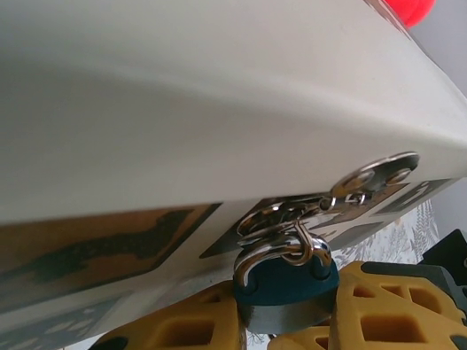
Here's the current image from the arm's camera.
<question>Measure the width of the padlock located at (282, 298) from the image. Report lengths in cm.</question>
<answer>2.4 cm</answer>
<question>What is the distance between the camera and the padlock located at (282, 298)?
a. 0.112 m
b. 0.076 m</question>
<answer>b.</answer>
